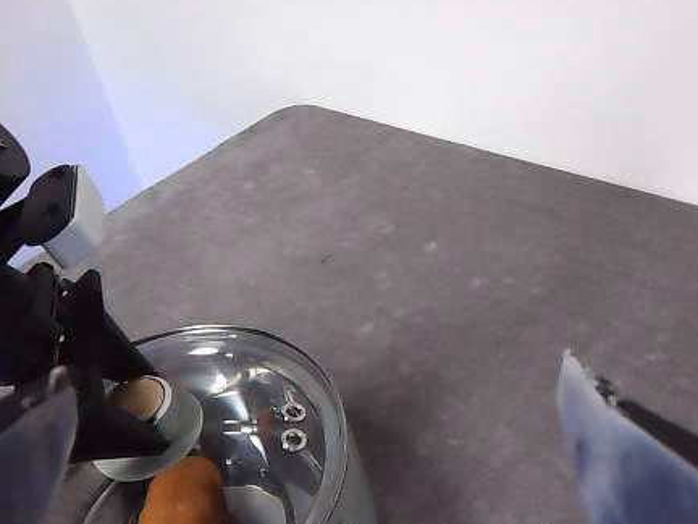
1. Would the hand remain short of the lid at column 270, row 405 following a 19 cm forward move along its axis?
Yes
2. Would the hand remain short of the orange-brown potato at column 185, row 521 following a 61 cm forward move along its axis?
No
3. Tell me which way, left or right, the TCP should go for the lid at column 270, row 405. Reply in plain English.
In the photo, the lid at column 270, row 405 is found to the left of the gripper.
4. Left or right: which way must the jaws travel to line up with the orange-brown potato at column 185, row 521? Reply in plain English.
The side of the gripper that the orange-brown potato at column 185, row 521 is on is the left.
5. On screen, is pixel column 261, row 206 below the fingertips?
No.
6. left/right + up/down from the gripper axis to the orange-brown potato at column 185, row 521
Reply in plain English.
To line the gripper up with the orange-brown potato at column 185, row 521 in its own frame, it should move 8.6 cm to the left and 25.6 cm down.
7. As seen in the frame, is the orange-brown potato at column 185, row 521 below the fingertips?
Yes.
